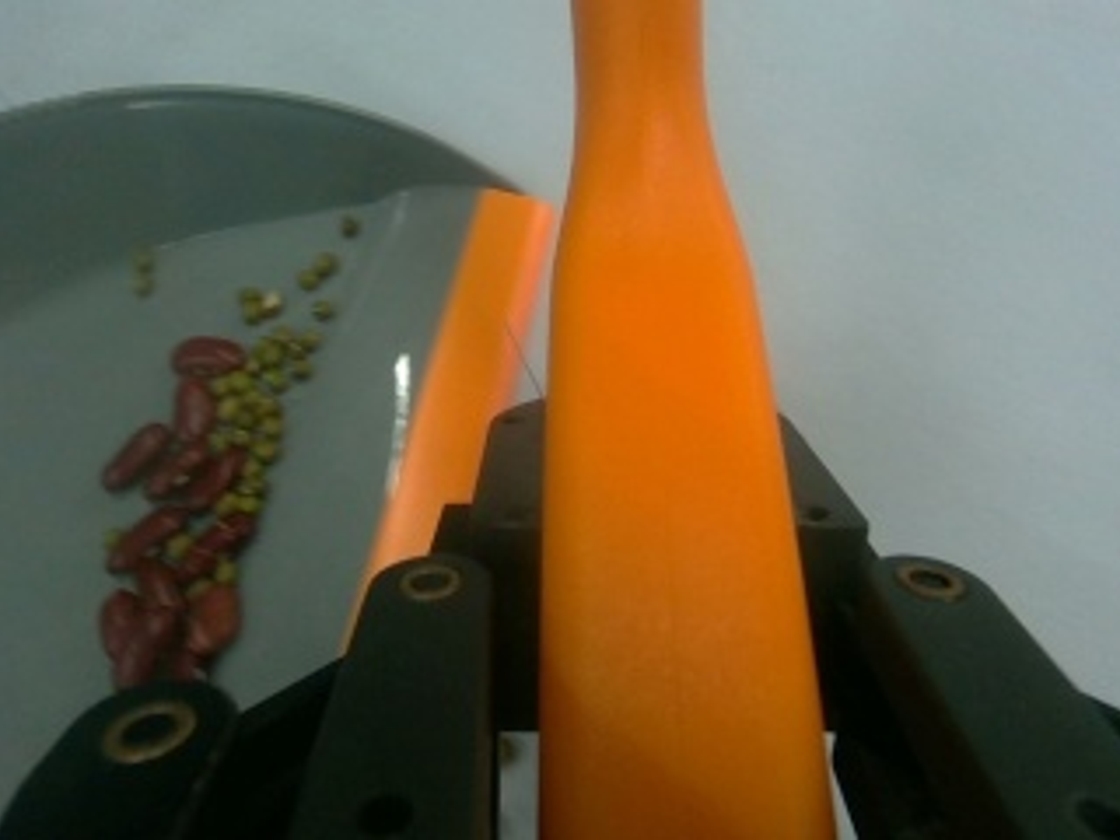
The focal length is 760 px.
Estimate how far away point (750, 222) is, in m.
0.164
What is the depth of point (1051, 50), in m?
0.174
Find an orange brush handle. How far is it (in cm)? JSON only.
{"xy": [684, 747], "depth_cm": 6.3}
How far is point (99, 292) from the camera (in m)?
0.183
